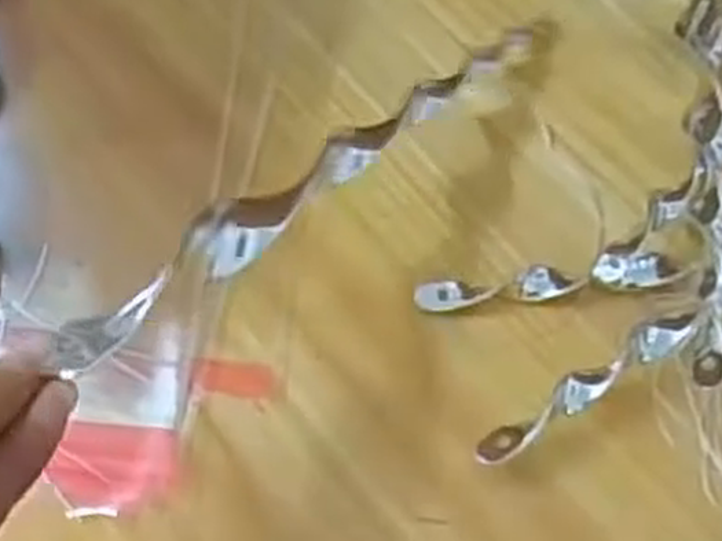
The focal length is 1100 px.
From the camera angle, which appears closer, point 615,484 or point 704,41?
point 615,484

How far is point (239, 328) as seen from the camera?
36.8 centimetres

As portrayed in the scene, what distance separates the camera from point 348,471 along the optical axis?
1.135 feet

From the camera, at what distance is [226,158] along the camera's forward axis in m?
0.412

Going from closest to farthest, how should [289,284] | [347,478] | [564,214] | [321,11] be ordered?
1. [347,478]
2. [289,284]
3. [564,214]
4. [321,11]

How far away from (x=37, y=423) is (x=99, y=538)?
8.4 cm

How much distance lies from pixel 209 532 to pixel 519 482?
9.9 cm

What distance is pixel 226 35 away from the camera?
1.474 ft

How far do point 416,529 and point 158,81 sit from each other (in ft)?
0.662

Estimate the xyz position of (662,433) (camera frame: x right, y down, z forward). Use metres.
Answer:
(0.098, 0.053, 0.371)

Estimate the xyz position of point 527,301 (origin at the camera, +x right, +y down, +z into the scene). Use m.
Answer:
(0.057, 0.011, 0.392)

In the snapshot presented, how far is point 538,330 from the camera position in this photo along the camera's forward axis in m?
0.389

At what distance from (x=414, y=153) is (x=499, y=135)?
0.037 m

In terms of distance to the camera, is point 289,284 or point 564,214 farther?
point 564,214

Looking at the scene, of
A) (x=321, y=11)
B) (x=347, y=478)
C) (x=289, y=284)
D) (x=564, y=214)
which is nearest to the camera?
(x=347, y=478)

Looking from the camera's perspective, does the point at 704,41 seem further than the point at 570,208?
Yes

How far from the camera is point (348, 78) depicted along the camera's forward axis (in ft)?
1.467

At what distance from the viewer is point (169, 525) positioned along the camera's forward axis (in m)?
0.327

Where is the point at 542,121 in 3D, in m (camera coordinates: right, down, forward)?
(0.070, -0.058, 0.446)

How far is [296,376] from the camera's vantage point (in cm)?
36.2

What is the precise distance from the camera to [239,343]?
14.37 inches

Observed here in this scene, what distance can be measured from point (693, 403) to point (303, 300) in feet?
0.439

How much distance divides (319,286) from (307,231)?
0.024 metres
